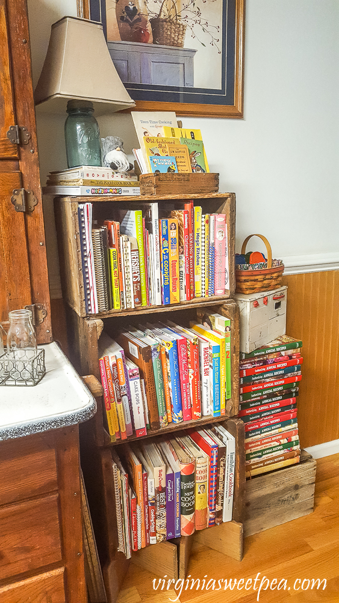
depth to the wooden crate near (280, 495) - 1.89 m
the small woven basket near (259, 276) camera range - 1.75 m
the white metal box near (261, 317) width - 0.21 m
breadth of the small woven basket near (259, 276) - 0.15 m
the glass jar near (21, 345) longest dimension - 0.15 m
nearer the camera, the table lamp near (80, 70) or the white metal box near (261, 317) - the table lamp
